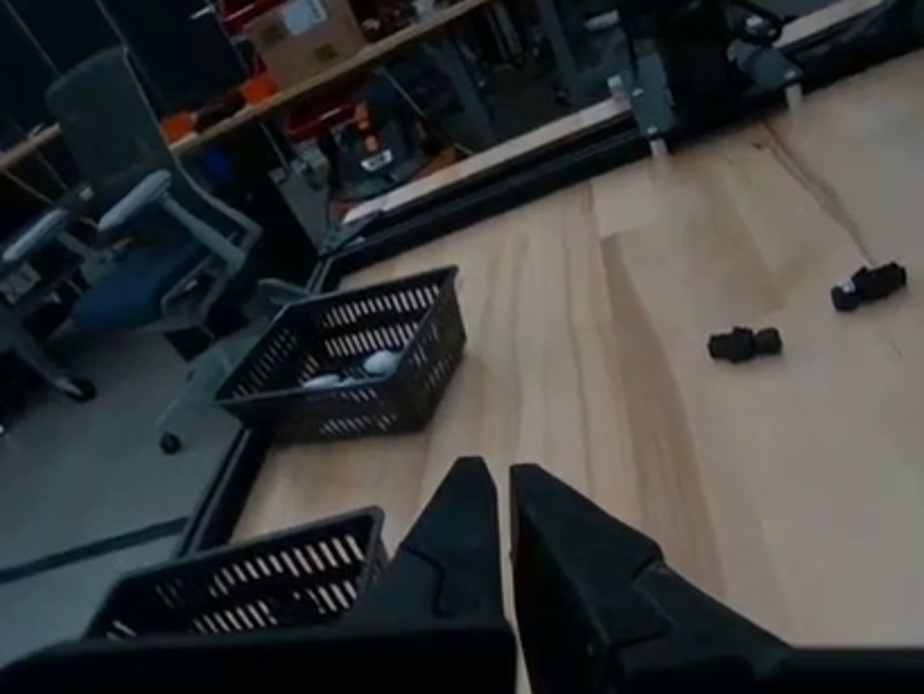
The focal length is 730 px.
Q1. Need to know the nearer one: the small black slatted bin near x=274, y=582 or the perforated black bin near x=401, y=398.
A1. the small black slatted bin

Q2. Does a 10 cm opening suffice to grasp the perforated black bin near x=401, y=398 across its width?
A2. no

